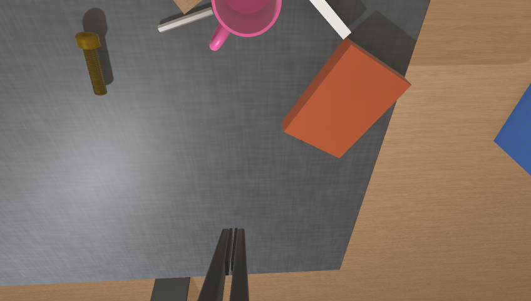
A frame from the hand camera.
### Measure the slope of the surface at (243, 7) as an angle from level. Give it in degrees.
0°.

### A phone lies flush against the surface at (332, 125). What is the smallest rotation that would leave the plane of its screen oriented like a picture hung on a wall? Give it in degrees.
90°.

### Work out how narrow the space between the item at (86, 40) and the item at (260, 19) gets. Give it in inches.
5.4 inches.

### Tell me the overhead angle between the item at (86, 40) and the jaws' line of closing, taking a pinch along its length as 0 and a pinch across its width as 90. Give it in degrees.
84°.

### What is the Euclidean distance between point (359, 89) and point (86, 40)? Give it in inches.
13.5 inches.

